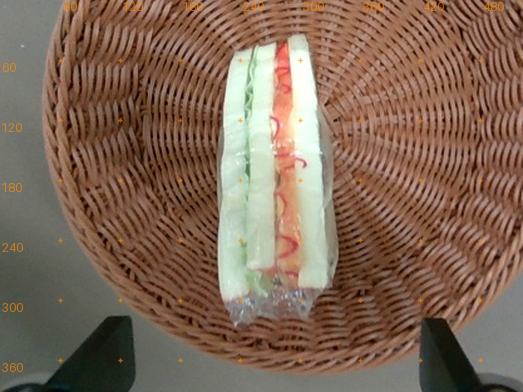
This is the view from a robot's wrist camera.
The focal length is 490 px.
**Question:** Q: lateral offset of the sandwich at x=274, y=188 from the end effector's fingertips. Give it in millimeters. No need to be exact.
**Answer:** Left by 7 millimetres.

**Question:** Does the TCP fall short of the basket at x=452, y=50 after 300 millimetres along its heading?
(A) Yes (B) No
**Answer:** B

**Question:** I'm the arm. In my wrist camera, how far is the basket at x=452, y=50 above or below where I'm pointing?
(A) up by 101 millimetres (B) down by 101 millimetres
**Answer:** A

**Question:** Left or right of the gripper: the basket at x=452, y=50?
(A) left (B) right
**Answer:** B

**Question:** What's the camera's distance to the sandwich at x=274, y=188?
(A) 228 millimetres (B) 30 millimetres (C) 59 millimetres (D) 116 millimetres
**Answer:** A

